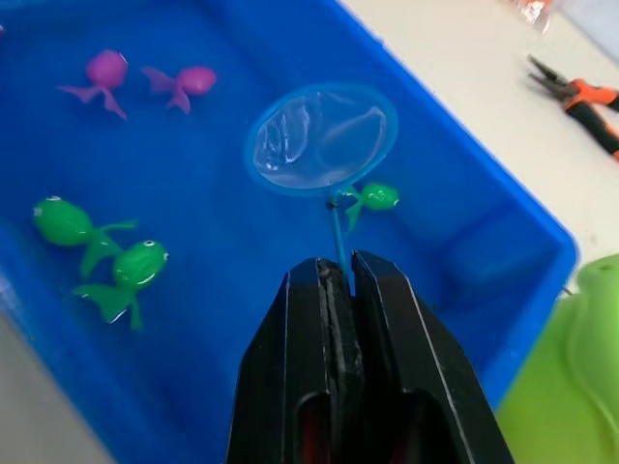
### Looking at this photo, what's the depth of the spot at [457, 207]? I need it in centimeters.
Roughly 19 centimeters

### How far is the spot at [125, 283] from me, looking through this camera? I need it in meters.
Roughly 0.14 meters

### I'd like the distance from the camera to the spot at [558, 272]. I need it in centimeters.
Roughly 15 centimeters

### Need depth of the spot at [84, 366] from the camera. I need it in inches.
Roughly 3 inches

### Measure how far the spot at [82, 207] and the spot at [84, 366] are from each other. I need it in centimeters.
Roughly 9 centimeters

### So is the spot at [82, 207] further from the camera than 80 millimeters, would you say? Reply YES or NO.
YES

